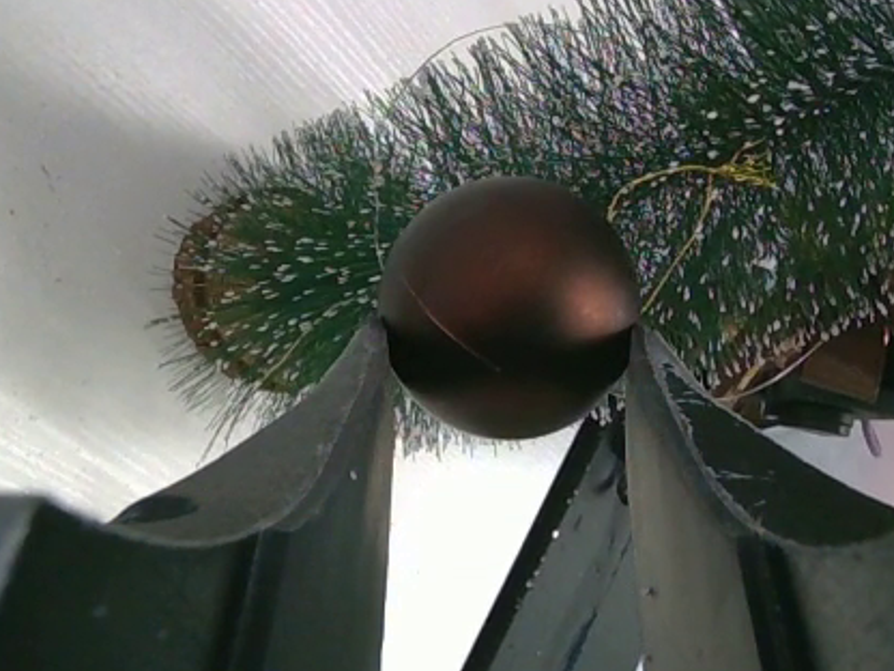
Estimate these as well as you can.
[request] So that the arms' paths don't cross, which object should the left-hand arm in the image handle, the dark brown ball or the tree?
[reply] the dark brown ball
[request] When the dark brown ball is spotted before the tree during a straight side-to-side glance across the photo, toward which side, right or left, is the glance moving?
[reply] right
[request] Scanning the photo from top to bottom, do you reach the tree after the dark brown ball?
[reply] no
